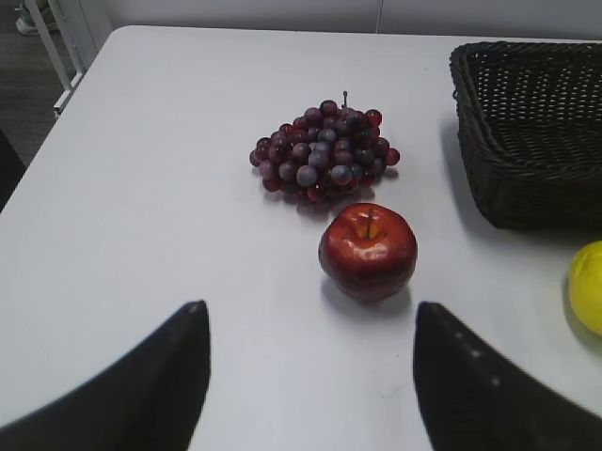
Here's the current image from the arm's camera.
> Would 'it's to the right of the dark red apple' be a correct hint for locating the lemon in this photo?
Yes
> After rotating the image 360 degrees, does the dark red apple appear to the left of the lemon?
Yes
